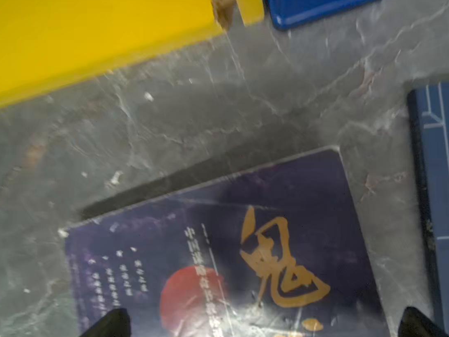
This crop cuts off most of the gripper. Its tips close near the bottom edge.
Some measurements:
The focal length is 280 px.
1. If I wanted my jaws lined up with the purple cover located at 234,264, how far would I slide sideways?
Left 1.5 cm
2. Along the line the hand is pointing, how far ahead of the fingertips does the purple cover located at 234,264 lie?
3.5 cm
